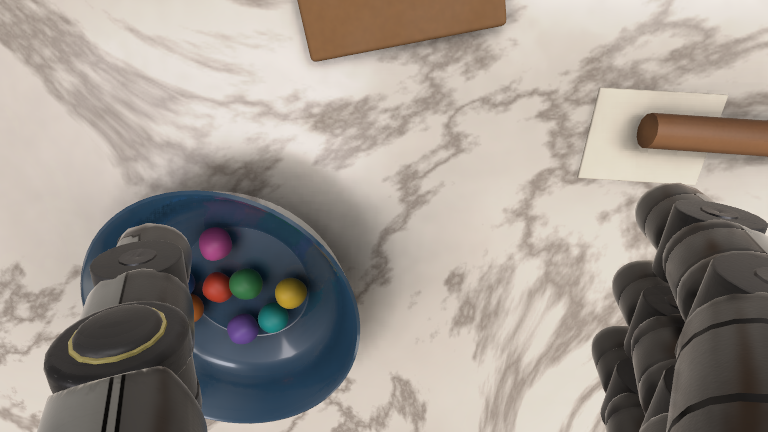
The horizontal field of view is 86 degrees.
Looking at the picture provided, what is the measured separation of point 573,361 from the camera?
0.346 m

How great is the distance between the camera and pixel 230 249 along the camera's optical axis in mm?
300

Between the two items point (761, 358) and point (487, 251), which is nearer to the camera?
point (761, 358)

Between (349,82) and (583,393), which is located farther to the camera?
(583,393)

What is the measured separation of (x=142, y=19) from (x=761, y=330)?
0.320 meters

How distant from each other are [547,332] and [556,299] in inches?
1.27

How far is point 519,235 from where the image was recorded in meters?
0.304

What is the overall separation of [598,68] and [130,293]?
27.4 centimetres

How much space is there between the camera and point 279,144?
286 mm

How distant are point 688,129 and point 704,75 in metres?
0.040

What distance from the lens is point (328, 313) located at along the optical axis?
0.320 meters

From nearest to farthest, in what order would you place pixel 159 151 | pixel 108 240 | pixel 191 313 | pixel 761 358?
1. pixel 761 358
2. pixel 191 313
3. pixel 108 240
4. pixel 159 151

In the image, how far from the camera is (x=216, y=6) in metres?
0.254

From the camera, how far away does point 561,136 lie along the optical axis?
274mm

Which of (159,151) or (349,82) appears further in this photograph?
(159,151)

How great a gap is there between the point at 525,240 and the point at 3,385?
19.48 inches

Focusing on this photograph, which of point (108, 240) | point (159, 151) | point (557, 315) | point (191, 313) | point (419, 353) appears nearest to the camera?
point (191, 313)

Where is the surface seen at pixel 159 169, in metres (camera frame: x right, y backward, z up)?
(-0.162, -0.297, 0.034)

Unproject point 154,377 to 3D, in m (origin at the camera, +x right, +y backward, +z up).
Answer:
(-0.047, -0.085, -0.033)

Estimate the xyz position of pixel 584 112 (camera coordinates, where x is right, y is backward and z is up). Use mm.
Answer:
(130, -267, 67)

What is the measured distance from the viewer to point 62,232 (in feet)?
1.055

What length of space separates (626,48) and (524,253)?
0.489 ft

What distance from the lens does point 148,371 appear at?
3.38 inches
